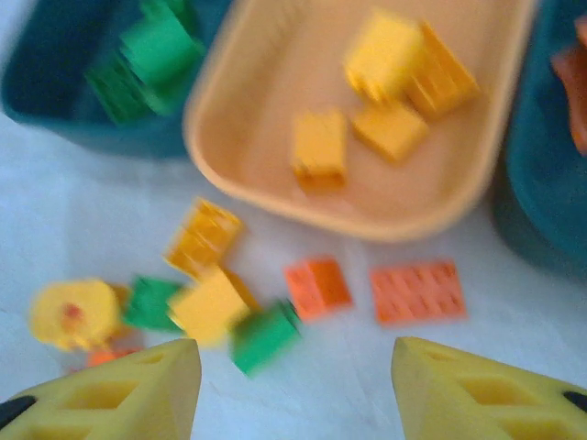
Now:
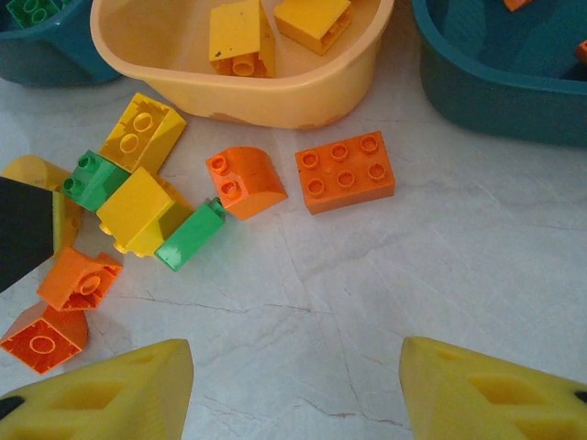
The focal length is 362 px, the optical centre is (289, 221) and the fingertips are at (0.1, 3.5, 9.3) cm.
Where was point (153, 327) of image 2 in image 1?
[213, 417]
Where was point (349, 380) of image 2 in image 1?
out of view
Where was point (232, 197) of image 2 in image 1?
[307, 308]
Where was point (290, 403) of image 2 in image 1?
out of view
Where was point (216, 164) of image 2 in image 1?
[295, 276]
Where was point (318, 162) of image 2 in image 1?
[392, 282]
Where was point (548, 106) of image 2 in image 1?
out of view
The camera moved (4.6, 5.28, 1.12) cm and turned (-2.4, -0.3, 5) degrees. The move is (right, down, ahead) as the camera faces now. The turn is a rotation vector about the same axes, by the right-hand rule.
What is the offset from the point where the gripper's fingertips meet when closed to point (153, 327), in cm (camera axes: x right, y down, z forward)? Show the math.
Same point in image 1: (213, 417)
Lens distortion: small
Corrected for the turn = (213, 417) rotated by (2.4, 0.3, -5) degrees = (233, 403)
Shift in x = 233 - 153 = 80 px
Pixels from centre = 233 - 289 = -56 px
Depth = (focal length · move right - pixels from centre · move ahead) / shift = (362 · 4.6 - (-56) · 1.12) / 80 = (1665.2 - (-62.72)) / 80 = 1727.92 / 80 = 21.6 cm
Right of the camera = (x - centre x) · depth / focal length = (153 - 289) · 21.6 / 362 = -8.1 cm
Down from the camera = (y - centre y) · depth / focal length = (327 - 221) · 21.6 / 362 = 6.3 cm
Offset = (right, down, depth) - fingertips = (-8.1, 6.3, 21.6) - (0.1, 3.5, 9.3) = (-8.2, 2.8, 12.3) cm
Between the fingers? no
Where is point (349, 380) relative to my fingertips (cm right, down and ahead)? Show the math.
Same point in image 1: out of view, so can't triangulate
Depth ≈ 18.3 cm
Right of the camera = (x - centre x) · depth / focal length = (349 - 289) · 18.3 / 362 = 3.0 cm
Down from the camera = (y - centre y) · depth / focal length = (380 - 221) · 18.3 / 362 = 8.0 cm
Offset = (right, down, depth) - fingertips = (3.0, 8.0, 18.3) - (0.1, 3.5, 9.3) = (2.9, 4.5, 9.0) cm
Between the fingers? no
